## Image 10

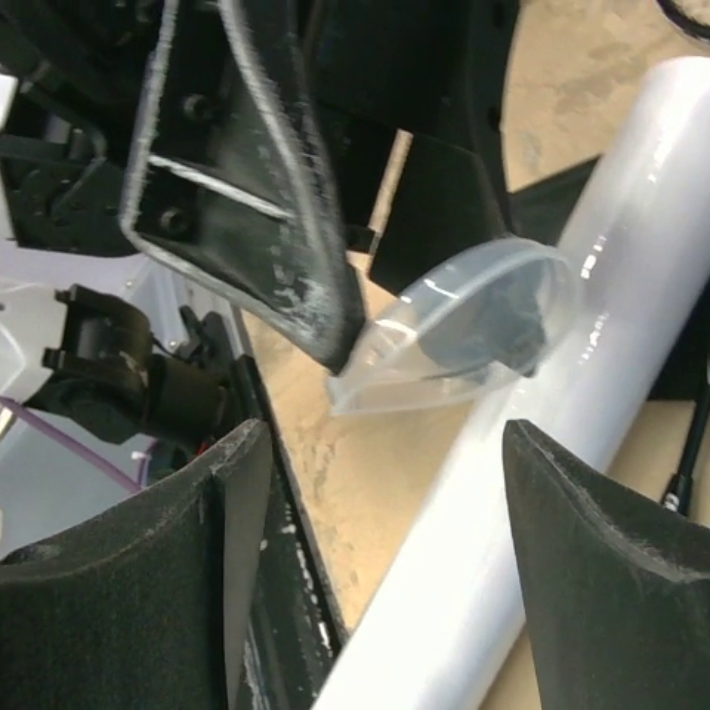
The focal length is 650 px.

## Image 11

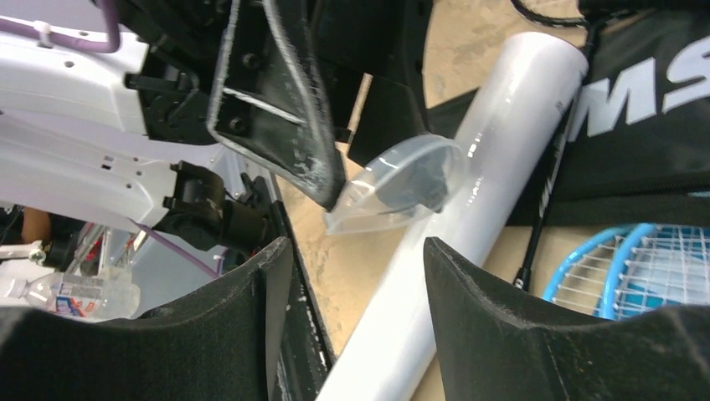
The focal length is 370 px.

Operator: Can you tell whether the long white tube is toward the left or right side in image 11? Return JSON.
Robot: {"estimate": "right"}
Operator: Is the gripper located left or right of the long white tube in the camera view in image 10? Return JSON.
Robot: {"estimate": "left"}
